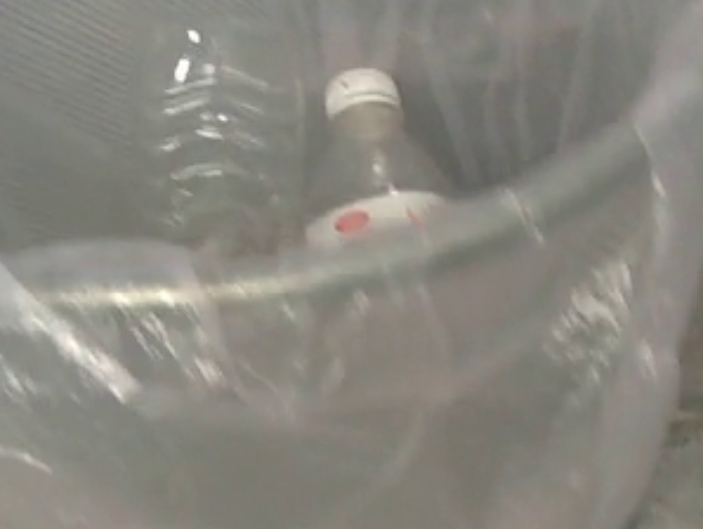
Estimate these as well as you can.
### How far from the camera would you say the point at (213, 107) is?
37.9 centimetres

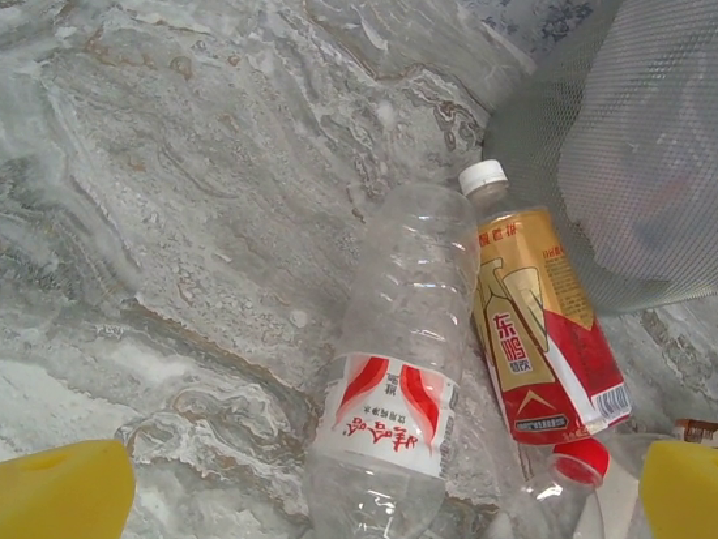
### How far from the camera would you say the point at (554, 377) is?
28.9 centimetres

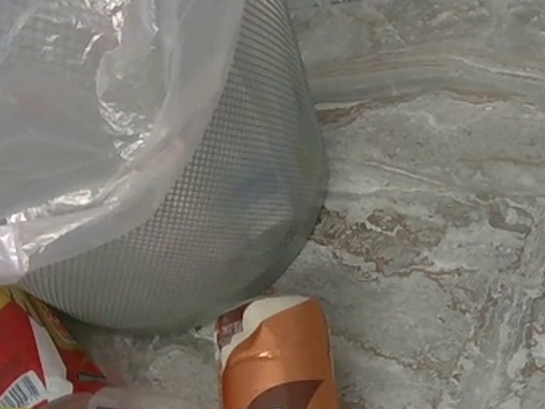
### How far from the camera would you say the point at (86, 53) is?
18.9 centimetres

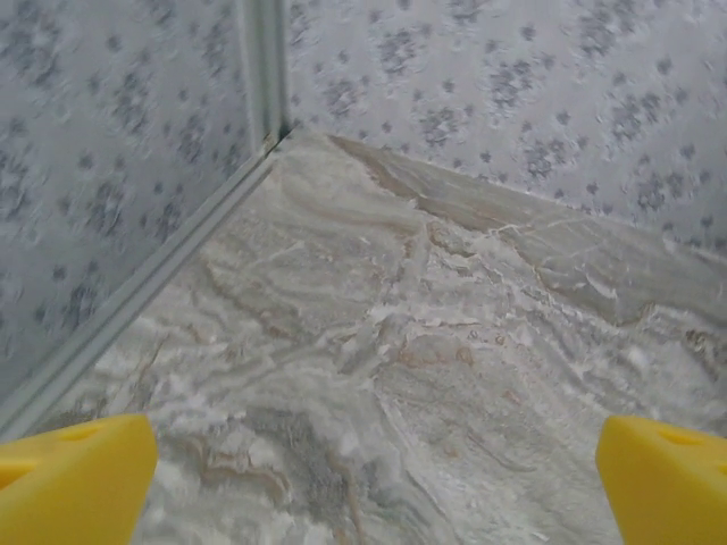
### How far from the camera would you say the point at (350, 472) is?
27.3 centimetres

